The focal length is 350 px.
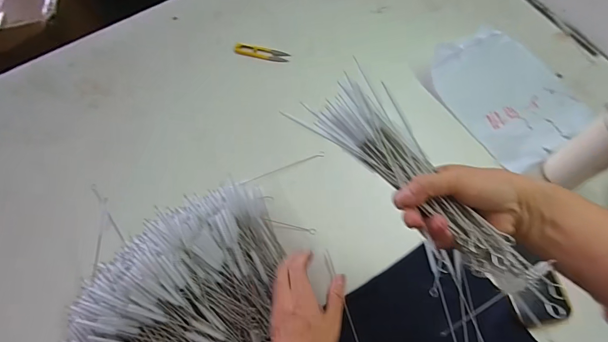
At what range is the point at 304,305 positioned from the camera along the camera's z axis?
35.9 cm

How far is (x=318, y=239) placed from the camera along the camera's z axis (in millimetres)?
570

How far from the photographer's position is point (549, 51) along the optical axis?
2.183 feet

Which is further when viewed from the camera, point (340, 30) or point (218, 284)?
point (340, 30)

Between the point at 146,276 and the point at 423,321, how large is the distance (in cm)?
39.5

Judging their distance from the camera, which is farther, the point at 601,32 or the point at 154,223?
the point at 601,32

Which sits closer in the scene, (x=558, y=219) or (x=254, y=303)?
(x=558, y=219)

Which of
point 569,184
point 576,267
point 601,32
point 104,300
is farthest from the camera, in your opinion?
point 601,32

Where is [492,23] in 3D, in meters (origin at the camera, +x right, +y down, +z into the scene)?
(0.376, -0.292, 0.680)

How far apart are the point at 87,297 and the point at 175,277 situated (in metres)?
0.115

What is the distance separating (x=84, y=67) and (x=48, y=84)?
0.071 metres

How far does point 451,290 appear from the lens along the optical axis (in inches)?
20.45

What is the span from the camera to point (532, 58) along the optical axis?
66.3cm

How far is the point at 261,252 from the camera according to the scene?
537mm

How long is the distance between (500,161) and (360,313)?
0.352 metres

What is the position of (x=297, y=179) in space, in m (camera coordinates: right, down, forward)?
(-0.011, 0.015, 0.607)

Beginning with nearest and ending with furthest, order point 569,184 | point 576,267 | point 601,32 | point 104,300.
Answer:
point 576,267, point 104,300, point 569,184, point 601,32

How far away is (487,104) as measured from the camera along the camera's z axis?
63.7 cm

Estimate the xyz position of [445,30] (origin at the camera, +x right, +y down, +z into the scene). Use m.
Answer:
(0.285, -0.283, 0.690)

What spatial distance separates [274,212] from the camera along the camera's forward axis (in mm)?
596

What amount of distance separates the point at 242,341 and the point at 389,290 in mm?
229

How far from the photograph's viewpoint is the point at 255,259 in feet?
1.715

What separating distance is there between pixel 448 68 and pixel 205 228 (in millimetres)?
513
